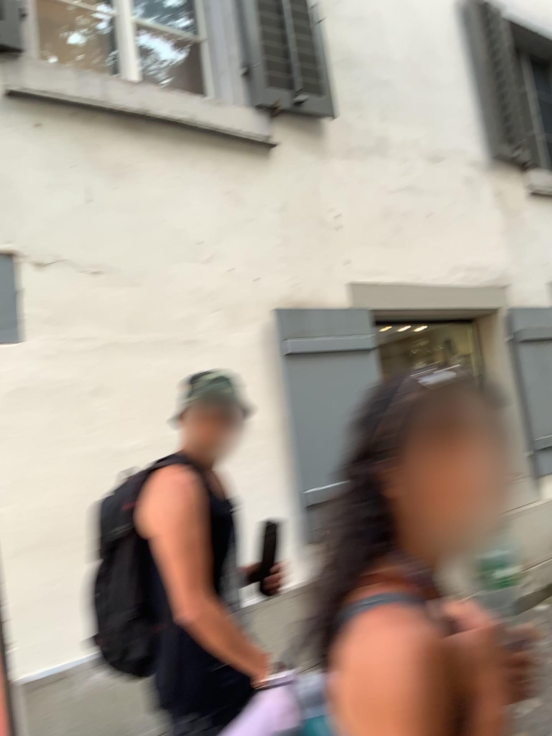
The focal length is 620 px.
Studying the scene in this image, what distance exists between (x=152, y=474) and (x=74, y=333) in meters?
1.17

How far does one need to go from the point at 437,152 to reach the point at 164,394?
2720 millimetres

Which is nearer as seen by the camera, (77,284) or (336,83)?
(77,284)

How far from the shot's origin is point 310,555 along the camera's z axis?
0.84 m

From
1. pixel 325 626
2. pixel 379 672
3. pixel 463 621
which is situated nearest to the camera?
pixel 379 672

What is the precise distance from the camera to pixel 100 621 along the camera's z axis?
5.41ft

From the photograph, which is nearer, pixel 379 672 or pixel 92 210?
pixel 379 672

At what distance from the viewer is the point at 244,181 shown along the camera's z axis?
3270mm

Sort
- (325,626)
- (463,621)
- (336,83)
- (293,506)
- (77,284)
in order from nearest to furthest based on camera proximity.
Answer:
(463,621)
(325,626)
(77,284)
(293,506)
(336,83)

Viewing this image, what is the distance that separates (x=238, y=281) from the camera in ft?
10.3

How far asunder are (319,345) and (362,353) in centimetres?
34

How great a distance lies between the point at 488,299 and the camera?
14.3ft

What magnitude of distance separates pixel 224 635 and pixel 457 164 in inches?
152

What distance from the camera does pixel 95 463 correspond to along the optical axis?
259 cm

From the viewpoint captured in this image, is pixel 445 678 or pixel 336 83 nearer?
pixel 445 678

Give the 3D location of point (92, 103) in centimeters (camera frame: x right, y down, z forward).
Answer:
(-84, -120, 280)

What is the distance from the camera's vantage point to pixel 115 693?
238 cm

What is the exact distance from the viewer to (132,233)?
2854 mm

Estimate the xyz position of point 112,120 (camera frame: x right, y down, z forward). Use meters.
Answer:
(-0.77, -1.14, 2.87)

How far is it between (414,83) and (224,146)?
180 cm

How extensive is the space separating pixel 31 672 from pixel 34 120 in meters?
2.23

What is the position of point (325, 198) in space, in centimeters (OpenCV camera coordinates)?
(28, -98, 359)

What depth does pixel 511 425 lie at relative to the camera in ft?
14.4
